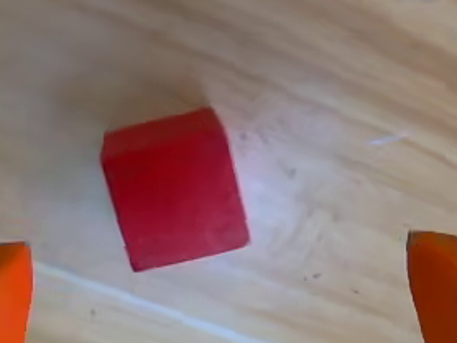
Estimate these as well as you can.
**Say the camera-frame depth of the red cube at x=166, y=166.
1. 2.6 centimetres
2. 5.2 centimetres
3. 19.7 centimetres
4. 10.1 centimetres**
3. 19.7 centimetres

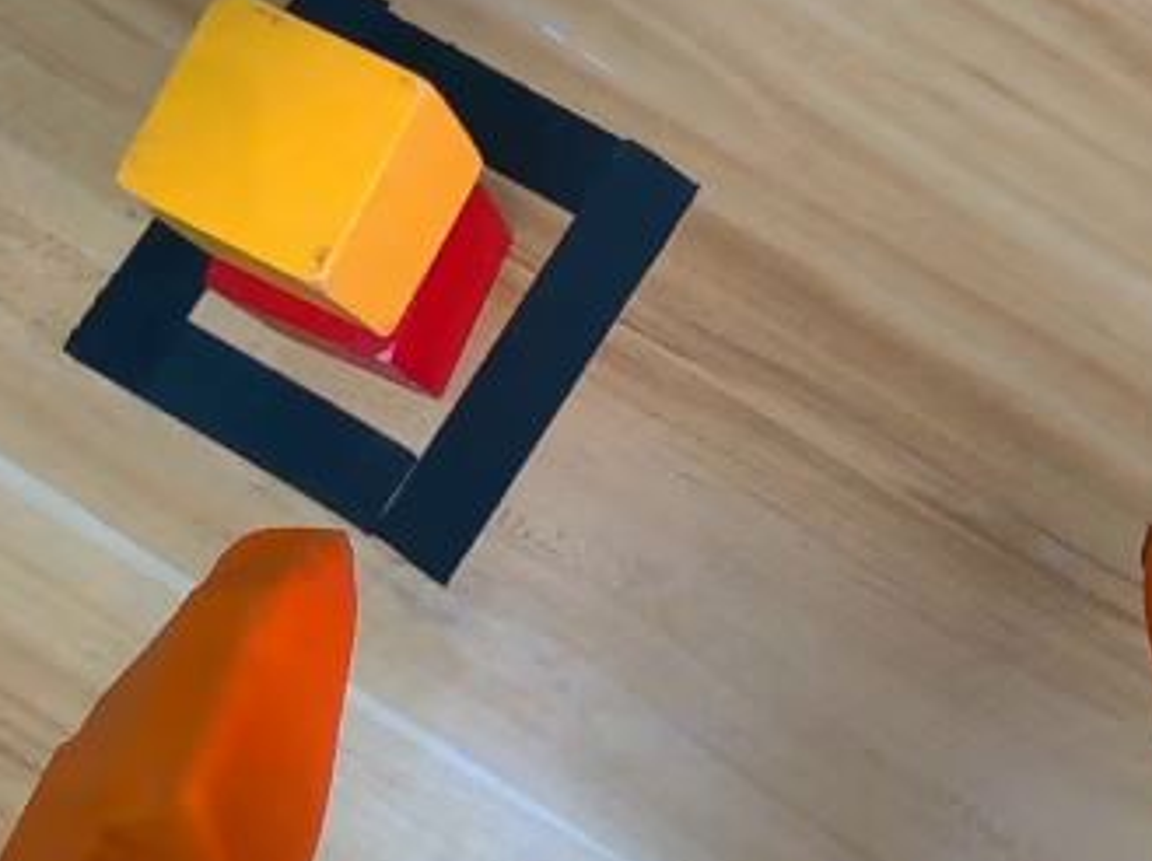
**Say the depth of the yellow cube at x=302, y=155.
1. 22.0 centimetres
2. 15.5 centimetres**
1. 22.0 centimetres

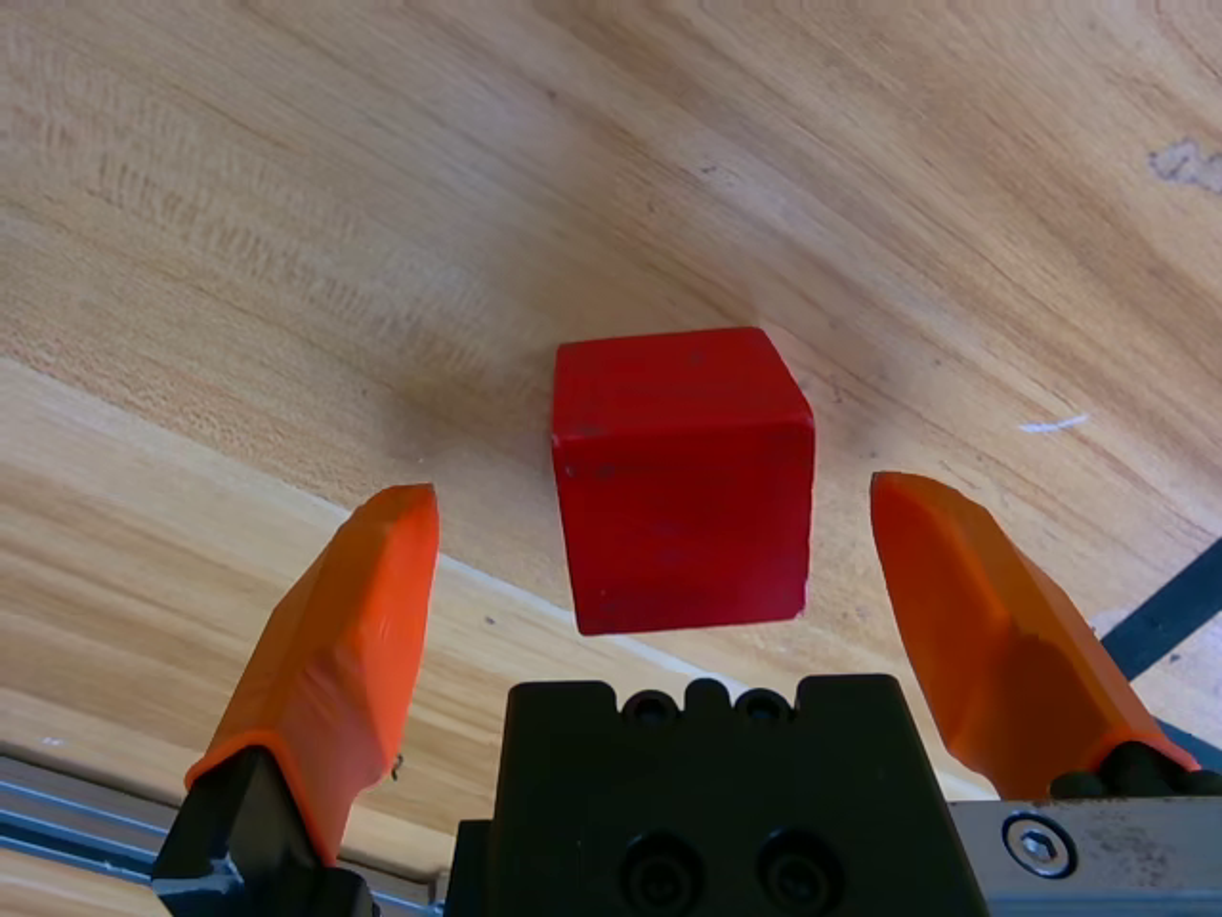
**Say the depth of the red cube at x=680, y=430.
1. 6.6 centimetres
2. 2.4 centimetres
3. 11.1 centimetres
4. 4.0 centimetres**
3. 11.1 centimetres

